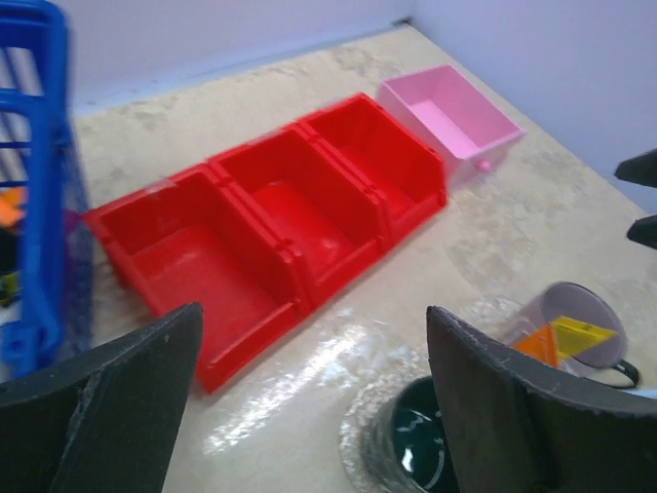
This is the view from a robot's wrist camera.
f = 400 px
Check whether the dark green mug located at (425, 469) sits less than 10 centimetres away from the jaw tips.
no
